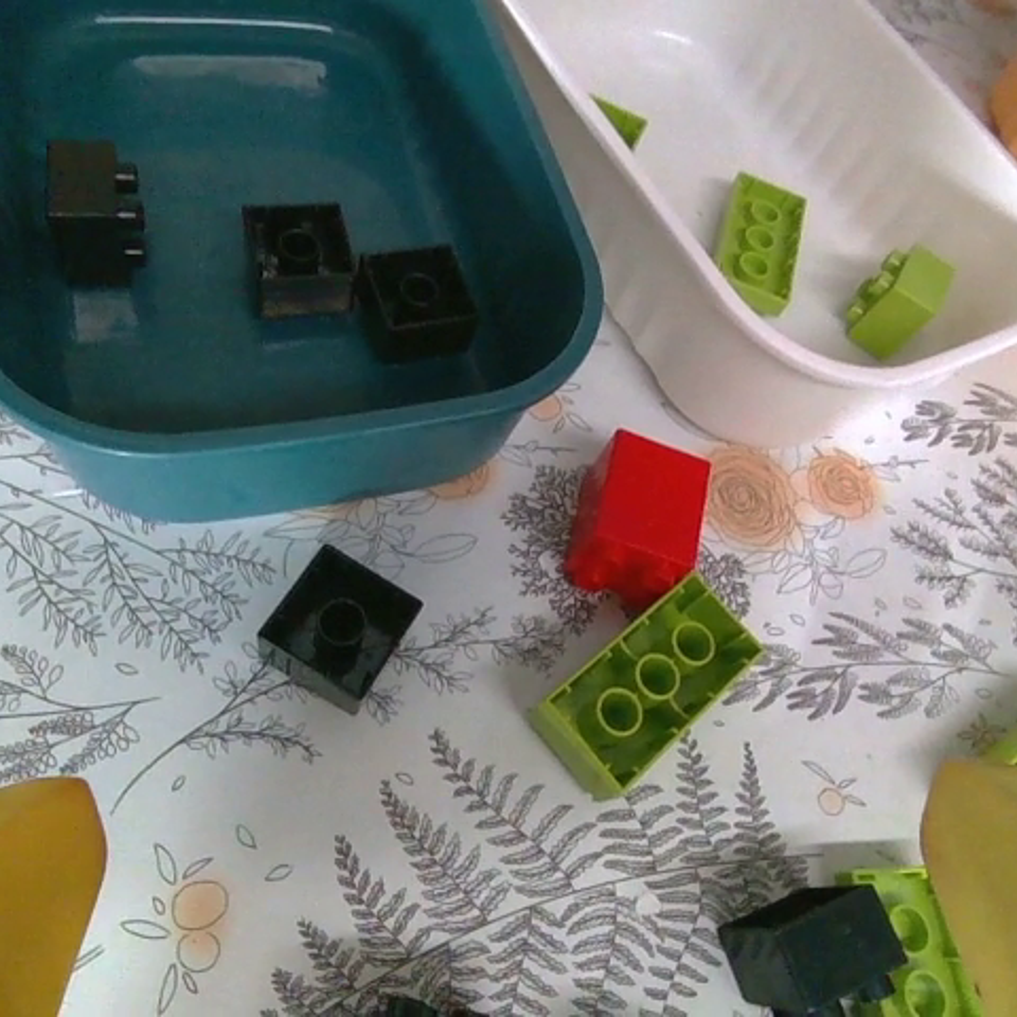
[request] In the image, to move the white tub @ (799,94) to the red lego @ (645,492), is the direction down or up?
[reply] Down.
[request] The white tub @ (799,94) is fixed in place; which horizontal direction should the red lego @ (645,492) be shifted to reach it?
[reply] Right.
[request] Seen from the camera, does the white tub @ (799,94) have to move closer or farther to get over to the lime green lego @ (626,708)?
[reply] Closer.
